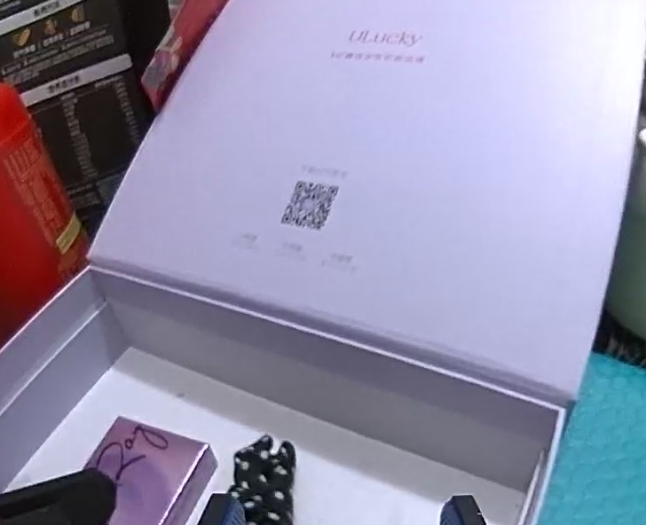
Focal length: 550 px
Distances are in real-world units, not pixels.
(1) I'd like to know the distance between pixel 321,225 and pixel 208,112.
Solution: Just about 9.5 cm.
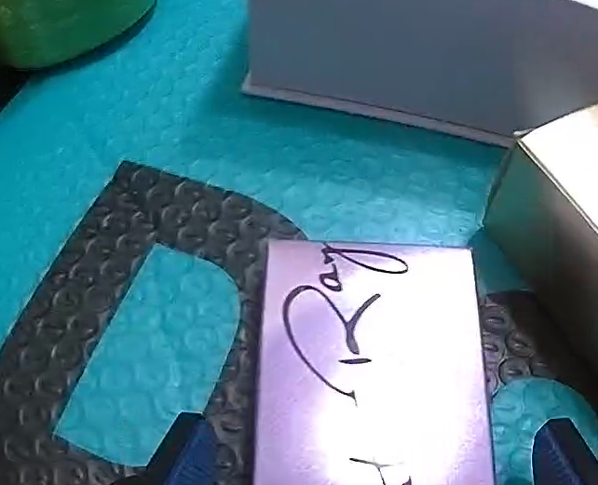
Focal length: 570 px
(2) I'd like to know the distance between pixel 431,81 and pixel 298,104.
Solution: Just about 4.5 cm.
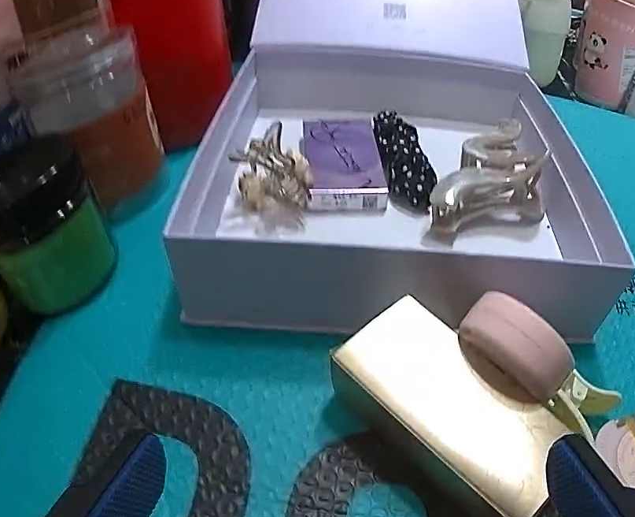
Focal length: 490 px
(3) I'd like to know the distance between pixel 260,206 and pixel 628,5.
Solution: Just about 41.9 cm.
